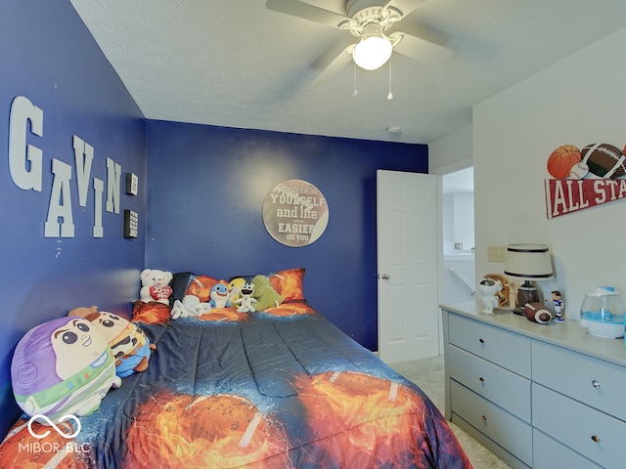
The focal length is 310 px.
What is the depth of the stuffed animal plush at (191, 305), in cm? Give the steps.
Endpoints: (170, 312), (211, 308)
Actual span ≈ 32.1 cm
Apparent span = √((211 - 170)² + (312 - 308)²) = 41 px
Depth = focal length · actual span / apparent span = 310 · 32.1 / 41 = 242.7 cm
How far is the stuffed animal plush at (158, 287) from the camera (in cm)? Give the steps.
Endpoints: (157, 269), (157, 302)
Actual span ≈ 27.7 cm
Apparent span = 302 - 269 = 33 px
Depth = focal length · actual span / apparent span = 310 · 27.7 / 33 = 260.2 cm
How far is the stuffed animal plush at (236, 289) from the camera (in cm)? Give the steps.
Endpoints: (241, 277), (230, 304)
Actual span ≈ 25.3 cm
Apparent span = √((241 - 230)² + (304 - 277)²) = 29 px
Depth = focal length · actual span / apparent span = 310 · 25.3 / 29 = 270.4 cm
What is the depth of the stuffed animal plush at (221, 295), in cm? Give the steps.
Endpoints: (220, 282), (220, 308)
Actual span ≈ 21.9 cm
Apparent span = 308 - 282 = 26 px
Depth = focal length · actual span / apparent span = 310 · 21.9 / 26 = 261.1 cm
